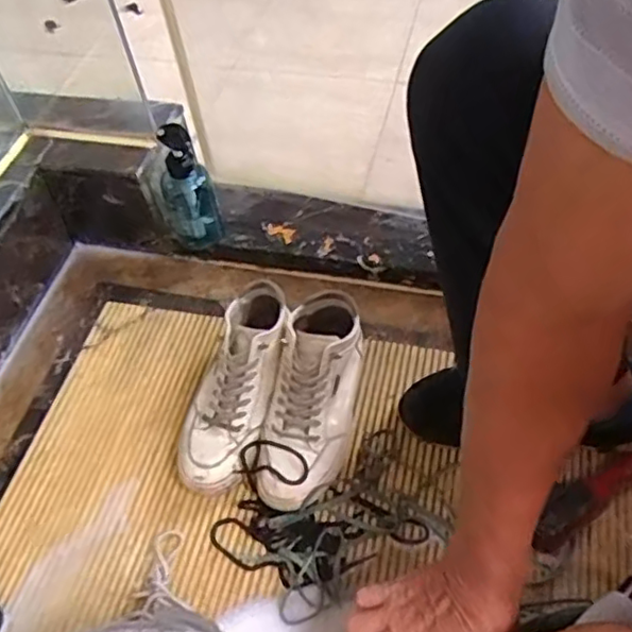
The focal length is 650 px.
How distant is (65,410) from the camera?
2.635ft

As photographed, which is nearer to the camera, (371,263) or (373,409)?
(373,409)

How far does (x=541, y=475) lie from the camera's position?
43.7 centimetres

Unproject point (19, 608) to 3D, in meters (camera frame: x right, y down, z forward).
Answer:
(-0.298, 0.294, 0.666)

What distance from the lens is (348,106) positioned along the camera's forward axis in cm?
112.5

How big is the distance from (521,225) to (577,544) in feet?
1.452

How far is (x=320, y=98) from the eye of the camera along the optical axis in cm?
113.8

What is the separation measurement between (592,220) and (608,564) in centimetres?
46.1

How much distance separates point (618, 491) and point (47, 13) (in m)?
1.364

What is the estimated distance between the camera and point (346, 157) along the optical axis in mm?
1059

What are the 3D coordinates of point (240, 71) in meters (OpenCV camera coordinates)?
(-0.135, -0.438, 1.179)

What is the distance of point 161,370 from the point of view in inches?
33.02

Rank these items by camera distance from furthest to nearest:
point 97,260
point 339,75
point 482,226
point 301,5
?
1. point 301,5
2. point 339,75
3. point 97,260
4. point 482,226

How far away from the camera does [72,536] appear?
0.711 m

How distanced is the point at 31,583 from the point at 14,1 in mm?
1232

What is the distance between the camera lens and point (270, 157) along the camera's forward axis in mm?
1055

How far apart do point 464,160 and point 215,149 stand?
0.632 metres

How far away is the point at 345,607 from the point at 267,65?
36.01 inches

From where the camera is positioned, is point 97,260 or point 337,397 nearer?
point 337,397

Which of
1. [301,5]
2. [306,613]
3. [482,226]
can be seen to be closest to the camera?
[482,226]

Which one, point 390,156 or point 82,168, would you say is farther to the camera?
point 390,156

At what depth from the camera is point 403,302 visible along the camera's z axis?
2.872 feet

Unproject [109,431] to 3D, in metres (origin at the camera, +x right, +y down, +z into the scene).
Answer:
(-0.245, 0.138, 0.785)
